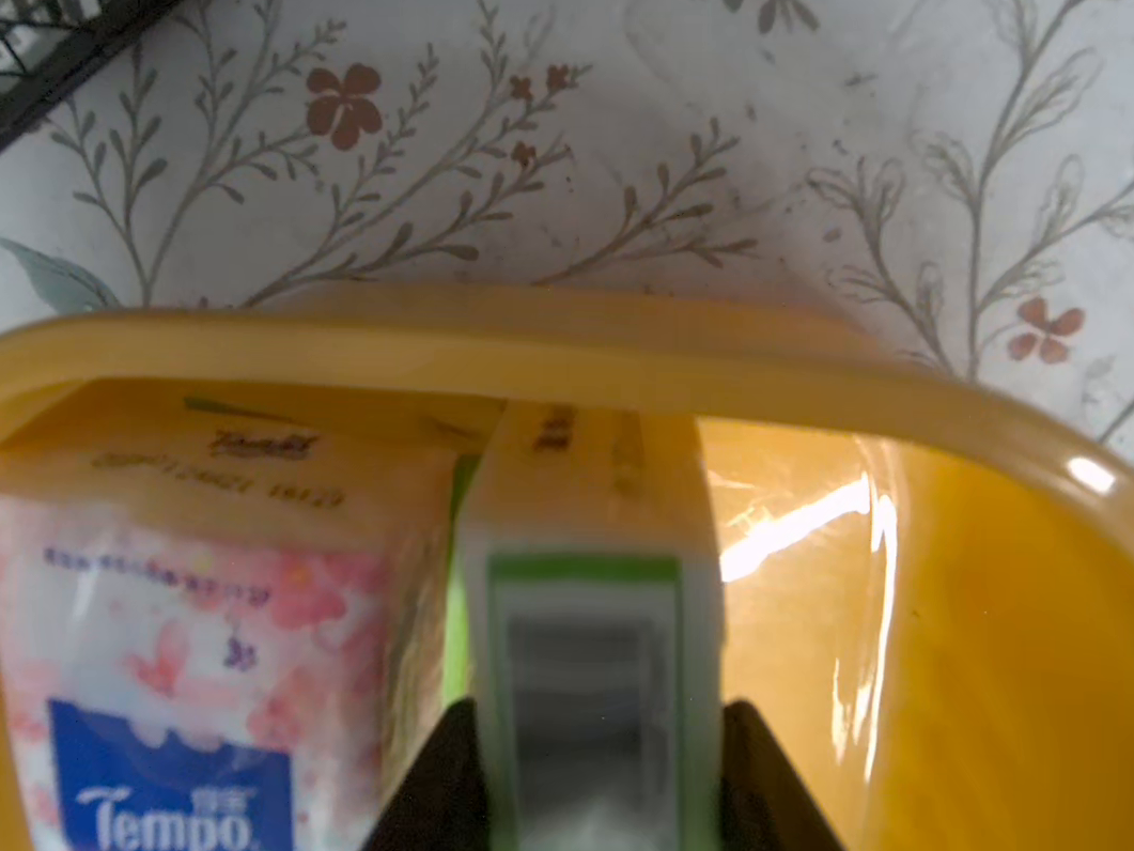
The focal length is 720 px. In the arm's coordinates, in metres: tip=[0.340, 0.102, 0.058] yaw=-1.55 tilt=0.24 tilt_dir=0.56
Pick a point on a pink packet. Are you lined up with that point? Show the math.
Pink packet: pixel (192, 644)
Spot straight below the gripper: (612, 737)
Gap right in the picture ≈ -0.049 m
Gap up in the picture ≈ 0.017 m
Picture right, in the arm's axes = (cos(yaw), sin(yaw)) = (cos(-1.55), sin(-1.55)) = (0.021, -1.000)
Picture up, in the arm's axes = (-sin(yaw), cos(yaw)) = (1.000, 0.021)
Move = gap right × picture right + gap up × picture up = -0.049 × (0.021, -1.000) + 0.017 × (1.000, 0.021) = (0.016, 0.049) m
Goal = tip + move = (0.340, 0.102) + (0.016, 0.049) = (0.356, 0.151) m
Distance to move = √(0.016² + 0.049²) = 0.052 m
Lined up (within 0.02 m)? 0.052 ≥ 0.02, so no
